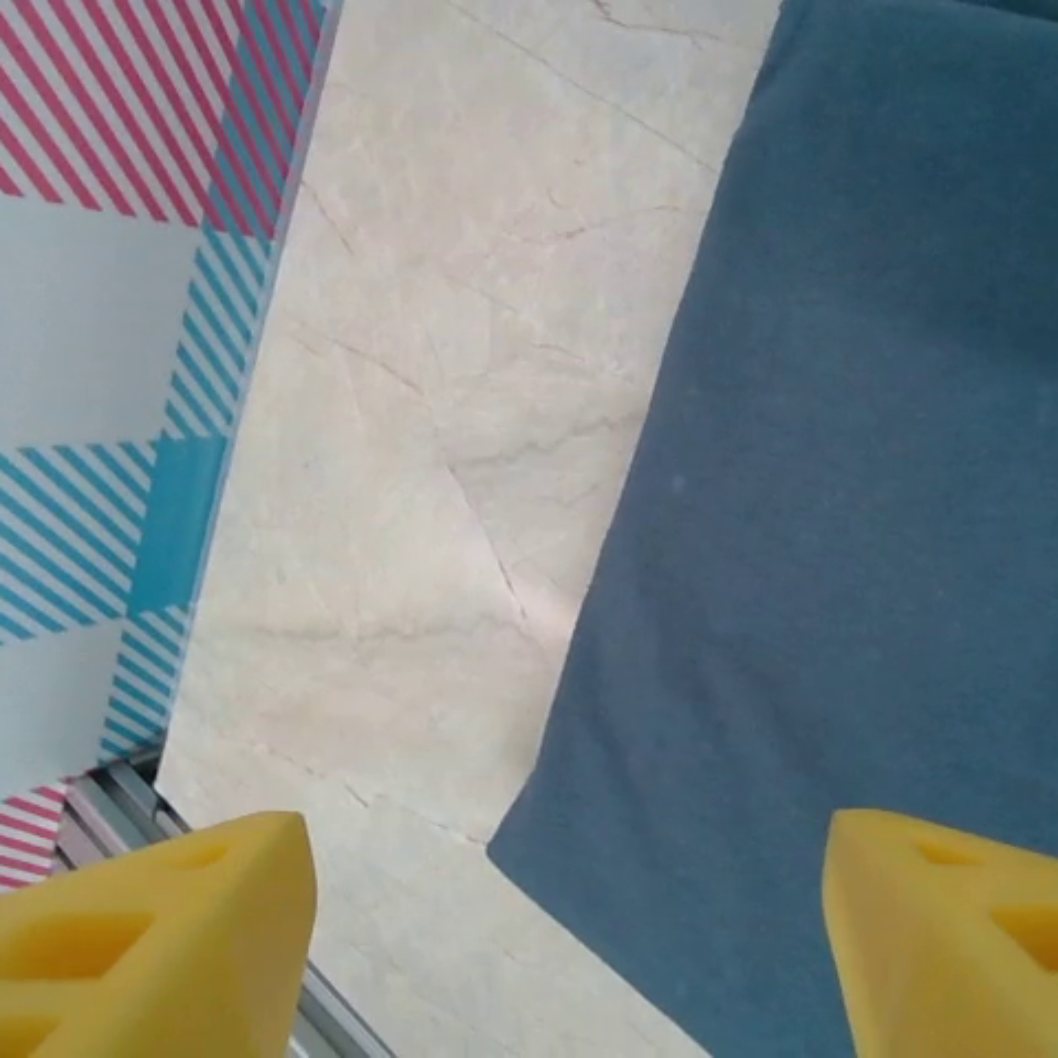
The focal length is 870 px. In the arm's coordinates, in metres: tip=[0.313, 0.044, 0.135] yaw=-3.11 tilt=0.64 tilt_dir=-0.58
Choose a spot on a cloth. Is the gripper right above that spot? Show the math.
Cloth: at (937, 563)
Going straight down, the gripper lands at: (835, 644)
Error right in the image ≈ 0.021 m
Error up in the image ≈ 0.019 m
Image right, in the arm's axes = (cos(yaw), sin(yaw)) = (cos(-3.11), sin(-3.11)) = (-1.000, -0.032)
Image up, in the arm's axes = (-sin(yaw), cos(yaw)) = (0.032, -1.000)
Move = error right × image right + error up × image up = 0.021 × (-1.000, -0.032) + 0.019 × (0.032, -1.000) = (-0.020, -0.020) m
New position = tip + move = (0.313, 0.044) + (-0.020, -0.020) = (0.293, 0.024) m
Distance to move = √((-0.020)² + (-0.020)²) = 0.028 m
Lined up (within 0.02 m)? 0.028 ≥ 0.02, so no
